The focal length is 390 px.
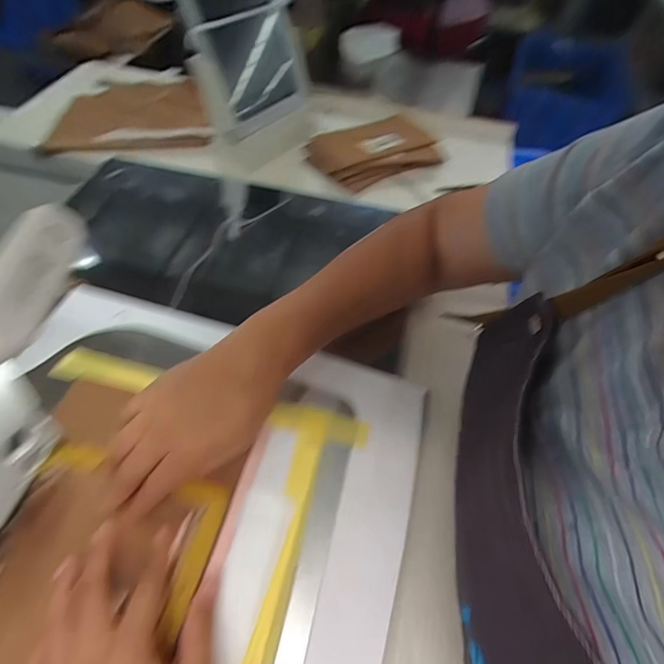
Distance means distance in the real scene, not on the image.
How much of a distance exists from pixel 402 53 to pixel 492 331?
6.122 feet

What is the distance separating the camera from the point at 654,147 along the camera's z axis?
21.8 cm

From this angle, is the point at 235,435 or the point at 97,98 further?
the point at 97,98

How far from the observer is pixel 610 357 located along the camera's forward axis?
0.714 feet

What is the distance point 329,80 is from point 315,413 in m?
1.47

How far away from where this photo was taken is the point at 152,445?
275 millimetres

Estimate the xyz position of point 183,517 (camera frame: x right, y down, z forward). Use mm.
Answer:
(-115, 143, 301)

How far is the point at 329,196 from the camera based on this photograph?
1.731 ft

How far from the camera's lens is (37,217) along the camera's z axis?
206mm

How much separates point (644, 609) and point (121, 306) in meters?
0.46

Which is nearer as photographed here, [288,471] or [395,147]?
[288,471]

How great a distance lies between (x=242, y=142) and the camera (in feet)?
1.87

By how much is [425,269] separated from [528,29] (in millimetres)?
2525

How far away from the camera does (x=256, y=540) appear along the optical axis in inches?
11.89

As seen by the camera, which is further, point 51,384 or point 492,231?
point 51,384

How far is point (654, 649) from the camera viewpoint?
0.15m

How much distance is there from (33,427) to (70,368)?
149 millimetres

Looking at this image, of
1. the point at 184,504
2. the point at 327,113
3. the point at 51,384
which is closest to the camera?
the point at 184,504

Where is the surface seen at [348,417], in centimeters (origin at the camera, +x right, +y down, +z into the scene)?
(1.5, 7.7, 35.3)

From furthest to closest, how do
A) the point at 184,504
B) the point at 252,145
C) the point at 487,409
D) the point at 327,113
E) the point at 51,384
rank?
the point at 327,113 > the point at 252,145 > the point at 51,384 > the point at 184,504 > the point at 487,409

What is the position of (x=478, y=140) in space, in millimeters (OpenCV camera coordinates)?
(241, -314, 641)

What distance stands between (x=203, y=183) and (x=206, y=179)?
12mm

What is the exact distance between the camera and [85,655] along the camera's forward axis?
0.725ft
